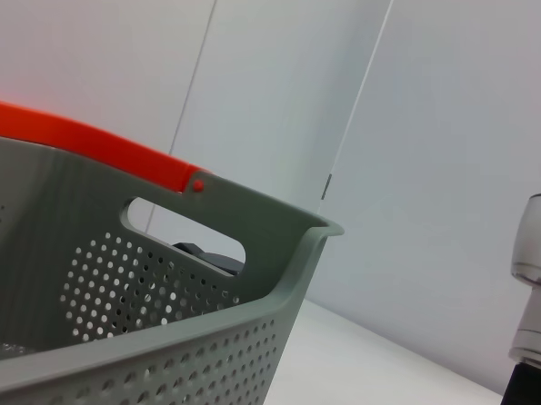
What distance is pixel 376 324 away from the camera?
0.832 m

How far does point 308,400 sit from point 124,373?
379 millimetres

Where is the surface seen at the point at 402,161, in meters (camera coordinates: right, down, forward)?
(0.194, -0.061, 0.820)

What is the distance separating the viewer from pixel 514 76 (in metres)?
0.757

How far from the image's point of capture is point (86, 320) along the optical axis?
0.422 meters

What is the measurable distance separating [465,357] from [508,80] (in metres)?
0.386

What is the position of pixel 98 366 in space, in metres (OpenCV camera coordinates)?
(-0.048, 0.046, 0.155)

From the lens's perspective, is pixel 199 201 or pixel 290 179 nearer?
pixel 199 201

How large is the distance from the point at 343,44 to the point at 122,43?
1.307ft

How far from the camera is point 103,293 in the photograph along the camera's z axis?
418 mm

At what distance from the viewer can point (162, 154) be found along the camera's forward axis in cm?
40.9

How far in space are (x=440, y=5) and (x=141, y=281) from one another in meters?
0.617

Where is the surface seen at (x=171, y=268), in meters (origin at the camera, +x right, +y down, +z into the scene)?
(-0.072, 0.048, 0.400)

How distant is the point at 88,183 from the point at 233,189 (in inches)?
4.77

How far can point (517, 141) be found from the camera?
75.3cm

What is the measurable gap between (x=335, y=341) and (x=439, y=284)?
187 millimetres

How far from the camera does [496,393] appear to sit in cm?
75.5

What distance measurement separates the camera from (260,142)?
26.74 inches

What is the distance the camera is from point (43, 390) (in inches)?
5.81

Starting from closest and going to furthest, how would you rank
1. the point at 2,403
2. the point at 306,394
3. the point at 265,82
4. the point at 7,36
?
the point at 2,403 < the point at 7,36 < the point at 306,394 < the point at 265,82

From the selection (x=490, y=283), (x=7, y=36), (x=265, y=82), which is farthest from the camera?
(x=490, y=283)

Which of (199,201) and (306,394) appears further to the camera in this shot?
(306,394)

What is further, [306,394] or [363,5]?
[363,5]
